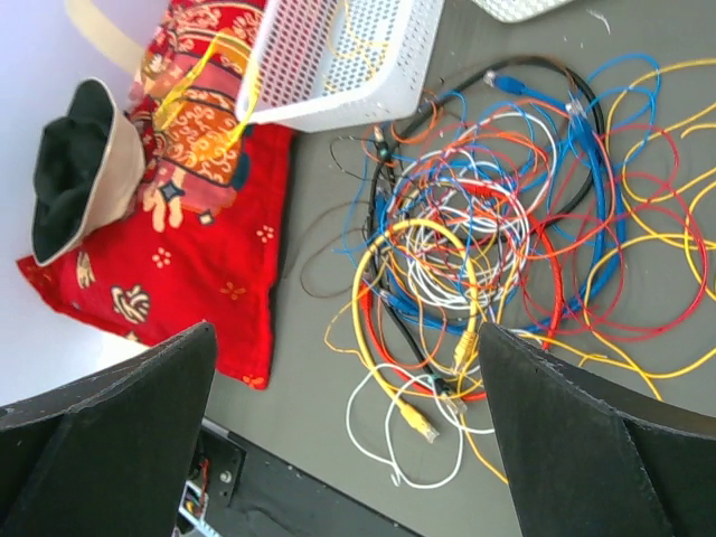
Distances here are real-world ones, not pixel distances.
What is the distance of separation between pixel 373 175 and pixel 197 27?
0.324 meters

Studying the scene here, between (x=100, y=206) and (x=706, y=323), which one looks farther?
(x=100, y=206)

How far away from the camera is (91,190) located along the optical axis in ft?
1.838

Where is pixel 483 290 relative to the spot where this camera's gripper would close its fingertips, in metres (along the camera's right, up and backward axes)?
(0.118, 0.004, -0.250)

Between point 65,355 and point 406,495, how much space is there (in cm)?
65.4

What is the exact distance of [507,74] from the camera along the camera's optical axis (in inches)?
18.07

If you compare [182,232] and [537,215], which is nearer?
[537,215]

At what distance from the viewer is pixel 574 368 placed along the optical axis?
10.1cm

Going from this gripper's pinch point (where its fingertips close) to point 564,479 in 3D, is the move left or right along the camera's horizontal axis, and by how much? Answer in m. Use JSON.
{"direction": "right", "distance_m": 0.046}

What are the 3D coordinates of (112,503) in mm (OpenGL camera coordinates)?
(-47, -45, -83)

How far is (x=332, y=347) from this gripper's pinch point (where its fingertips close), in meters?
0.367

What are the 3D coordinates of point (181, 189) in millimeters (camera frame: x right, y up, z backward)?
(-225, 106, -559)

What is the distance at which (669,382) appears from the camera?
1.008ft

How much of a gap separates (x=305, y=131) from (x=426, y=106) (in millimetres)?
188

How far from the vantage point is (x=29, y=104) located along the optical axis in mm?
687

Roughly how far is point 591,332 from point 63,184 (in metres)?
0.690

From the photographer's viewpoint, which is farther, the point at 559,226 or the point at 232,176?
the point at 232,176

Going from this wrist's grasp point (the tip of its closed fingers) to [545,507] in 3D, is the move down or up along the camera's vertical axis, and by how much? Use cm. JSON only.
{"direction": "down", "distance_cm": 3.3}

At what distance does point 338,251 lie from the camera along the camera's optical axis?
1.787 ft

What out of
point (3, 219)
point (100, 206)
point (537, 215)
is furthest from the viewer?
point (3, 219)

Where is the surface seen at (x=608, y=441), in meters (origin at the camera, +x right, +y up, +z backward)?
(0.043, -0.029, -0.074)

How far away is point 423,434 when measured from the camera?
1.355 ft

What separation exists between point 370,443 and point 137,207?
1.378 feet

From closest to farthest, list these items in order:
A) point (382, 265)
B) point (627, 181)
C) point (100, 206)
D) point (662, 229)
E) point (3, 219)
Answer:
point (662, 229) < point (627, 181) < point (382, 265) < point (100, 206) < point (3, 219)

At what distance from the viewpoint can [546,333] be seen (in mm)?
364

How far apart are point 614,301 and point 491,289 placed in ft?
0.326

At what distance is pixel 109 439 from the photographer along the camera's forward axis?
8.2cm
